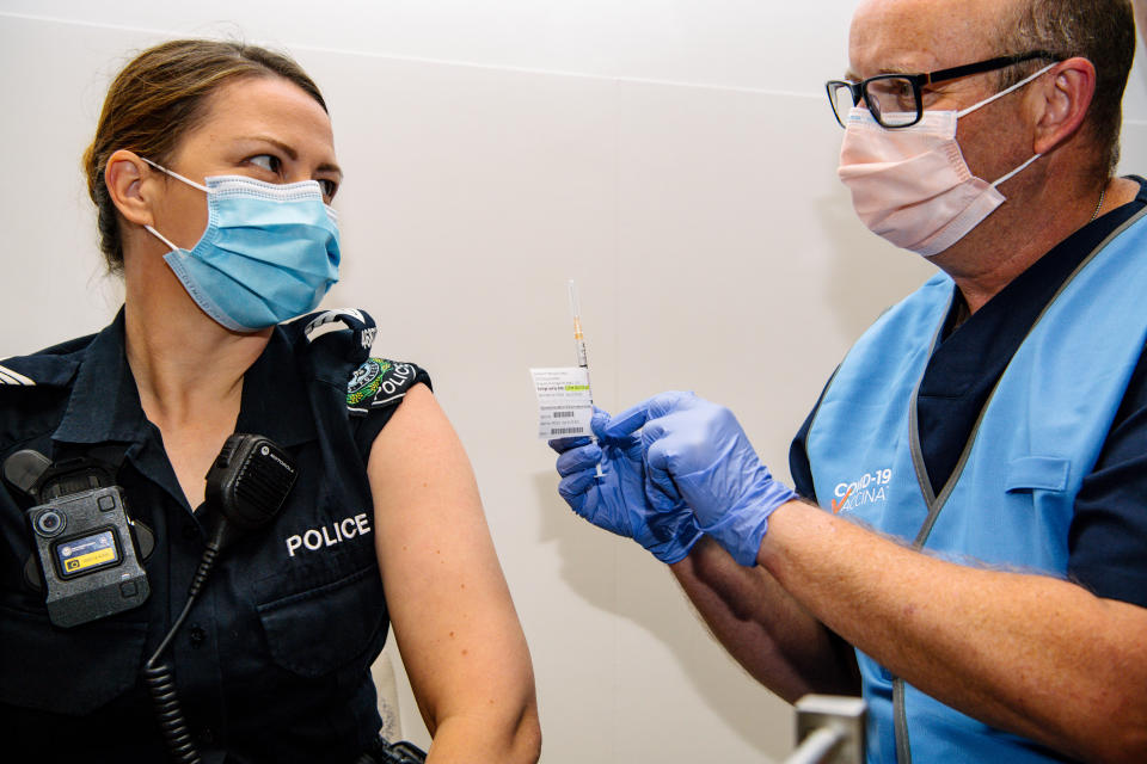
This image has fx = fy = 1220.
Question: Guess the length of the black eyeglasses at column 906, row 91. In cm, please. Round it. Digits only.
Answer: 16

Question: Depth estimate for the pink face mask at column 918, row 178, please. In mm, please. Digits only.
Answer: 849

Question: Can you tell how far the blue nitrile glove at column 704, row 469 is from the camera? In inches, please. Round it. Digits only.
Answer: 32

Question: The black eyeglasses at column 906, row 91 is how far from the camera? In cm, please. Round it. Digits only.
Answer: 85

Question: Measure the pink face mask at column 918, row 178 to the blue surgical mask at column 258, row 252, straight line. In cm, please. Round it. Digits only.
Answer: 46

